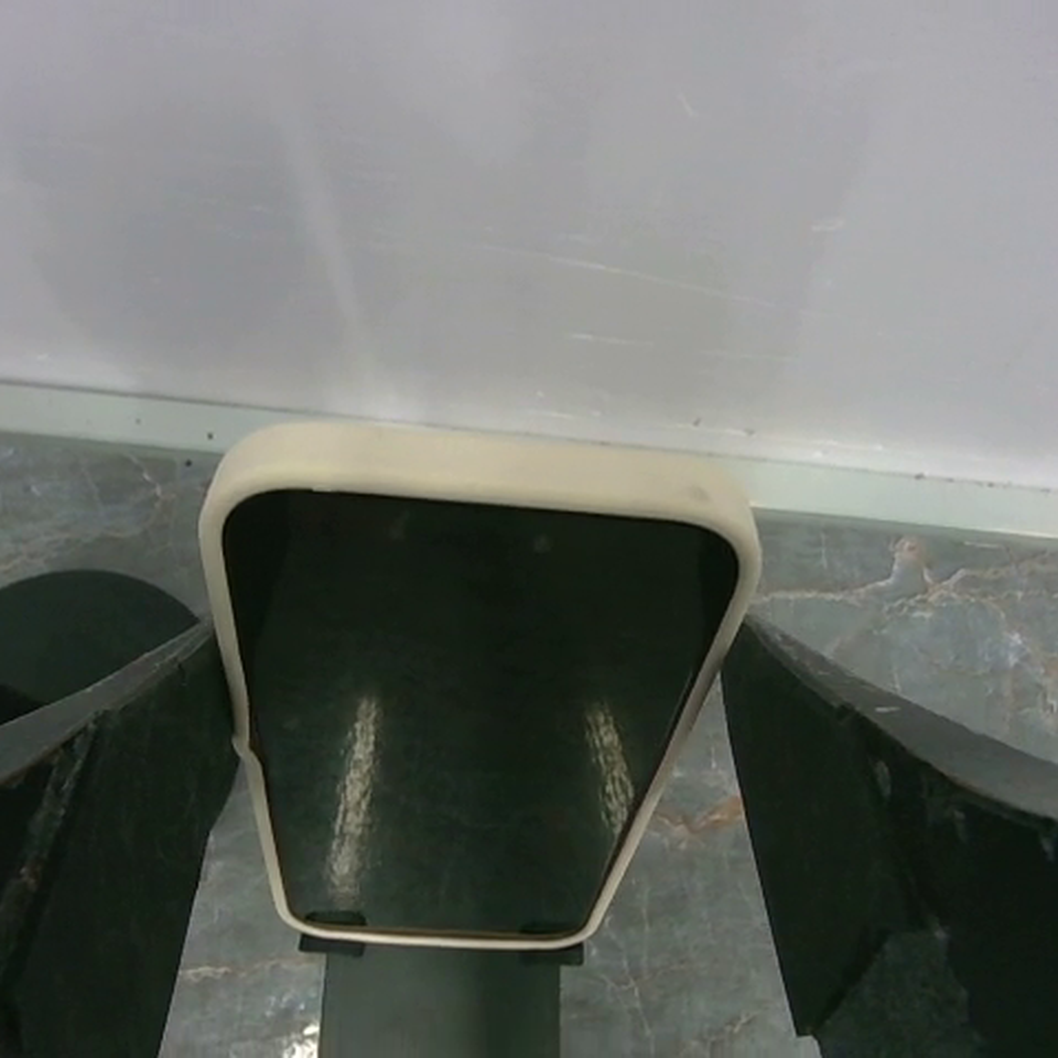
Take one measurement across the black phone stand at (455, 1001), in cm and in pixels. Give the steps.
Physical size ≈ 6.9 cm
Endpoints: (323, 997), (559, 1005)
Size in pixels = √((559 − 323)² + (1005 − 997)²) = 236 px
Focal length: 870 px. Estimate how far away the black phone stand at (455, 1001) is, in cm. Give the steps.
Distance from the camera = focal length × physical size / size in pixels = 870 × 6.9 / 236 = 25.4 cm
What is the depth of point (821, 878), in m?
0.105
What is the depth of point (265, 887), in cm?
26.9
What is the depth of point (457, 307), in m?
0.285
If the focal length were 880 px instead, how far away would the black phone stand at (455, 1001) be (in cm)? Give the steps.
Distance from the camera = focal length × physical size / size in pixels = 880 × 6.9 / 236 = 25.7 cm
